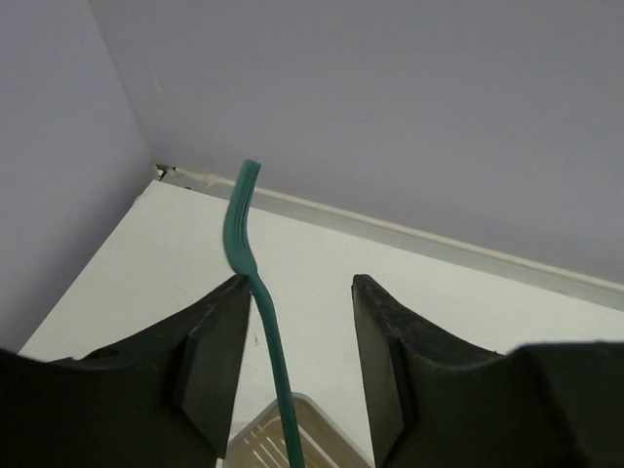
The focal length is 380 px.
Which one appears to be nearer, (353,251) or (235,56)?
(235,56)

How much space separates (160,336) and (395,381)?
2.02 inches

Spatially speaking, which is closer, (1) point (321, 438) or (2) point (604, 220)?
(1) point (321, 438)

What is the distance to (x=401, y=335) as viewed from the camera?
0.276ft

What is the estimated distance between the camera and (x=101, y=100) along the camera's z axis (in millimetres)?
368

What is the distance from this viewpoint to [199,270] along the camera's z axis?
365 mm

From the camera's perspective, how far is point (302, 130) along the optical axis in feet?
1.187

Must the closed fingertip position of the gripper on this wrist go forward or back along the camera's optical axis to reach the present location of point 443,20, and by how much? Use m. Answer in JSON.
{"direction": "forward", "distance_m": 0.103}

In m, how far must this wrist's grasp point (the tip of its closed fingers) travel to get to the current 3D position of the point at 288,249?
0.236

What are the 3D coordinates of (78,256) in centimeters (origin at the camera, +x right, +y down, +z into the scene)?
(-24.0, 1.8, 38.5)

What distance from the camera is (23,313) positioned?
0.340m

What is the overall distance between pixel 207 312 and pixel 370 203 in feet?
1.078

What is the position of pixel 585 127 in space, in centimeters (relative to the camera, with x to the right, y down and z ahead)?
(19.9, -8.3, 27.7)

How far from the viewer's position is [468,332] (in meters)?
0.339

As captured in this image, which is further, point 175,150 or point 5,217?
point 175,150

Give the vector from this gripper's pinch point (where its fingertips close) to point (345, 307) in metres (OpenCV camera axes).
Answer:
(0.034, 0.046, 0.200)

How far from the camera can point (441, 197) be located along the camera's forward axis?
37.4cm

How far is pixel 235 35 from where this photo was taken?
1.004 ft

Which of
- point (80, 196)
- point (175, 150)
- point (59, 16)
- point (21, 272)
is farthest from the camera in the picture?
point (175, 150)

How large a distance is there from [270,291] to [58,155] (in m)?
0.225

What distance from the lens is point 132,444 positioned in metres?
0.061

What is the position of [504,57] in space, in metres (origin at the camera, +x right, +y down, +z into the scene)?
(0.130, -0.125, 0.258)

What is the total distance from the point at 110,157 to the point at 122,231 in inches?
3.22

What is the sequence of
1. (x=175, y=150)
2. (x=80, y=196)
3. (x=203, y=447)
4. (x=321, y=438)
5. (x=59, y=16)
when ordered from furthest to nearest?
(x=175, y=150) > (x=80, y=196) > (x=59, y=16) > (x=321, y=438) > (x=203, y=447)

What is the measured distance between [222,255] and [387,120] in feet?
0.656

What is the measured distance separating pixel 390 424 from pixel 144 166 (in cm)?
45.7

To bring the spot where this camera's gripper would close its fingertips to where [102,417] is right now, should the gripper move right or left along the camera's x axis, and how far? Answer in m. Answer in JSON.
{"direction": "left", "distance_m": 0.024}
